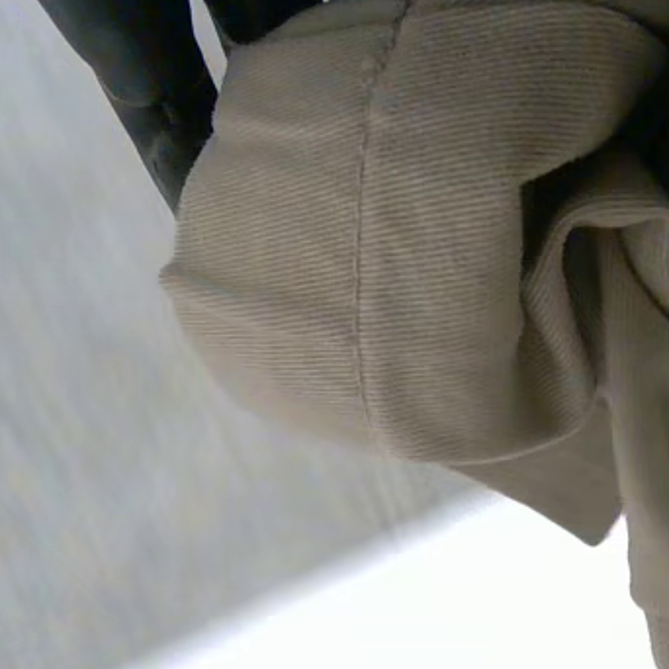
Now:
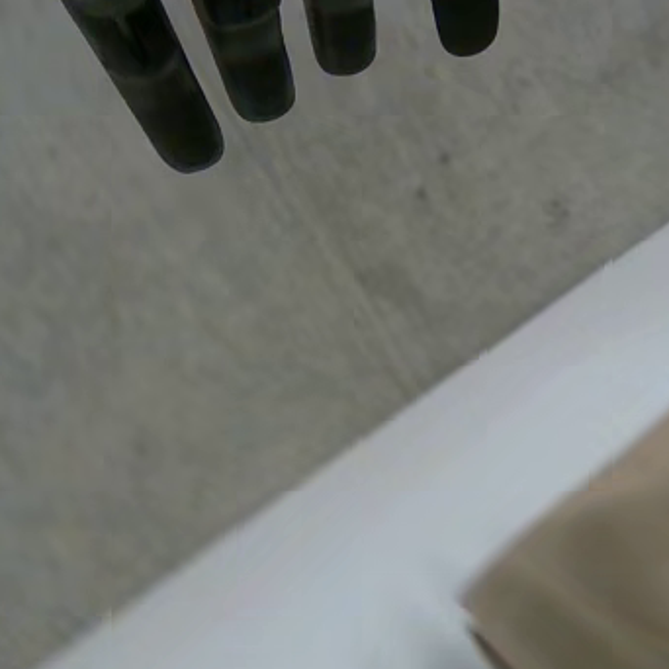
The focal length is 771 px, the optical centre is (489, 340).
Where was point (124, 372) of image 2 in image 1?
[146, 479]
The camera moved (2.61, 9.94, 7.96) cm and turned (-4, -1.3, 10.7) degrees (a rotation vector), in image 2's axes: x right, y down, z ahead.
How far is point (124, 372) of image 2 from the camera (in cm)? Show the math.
In image 1: (146, 479)
Lens distortion: small
Without the rotation = (146, 479) rotated by (4, 1.3, -10.7) degrees = (197, 481)
Disparity in y = 481 - 372 = 109 px
Pixels from centre = 481 - 340 = 141 px
Depth = (focal length * move down - pixels from centre * move ahead) / disparity = (771 * 9.94 - 141 * 7.96) / 109 = (7663.74 - 1122.36) / 109 = 6541.38 / 109 = 60.0 cm
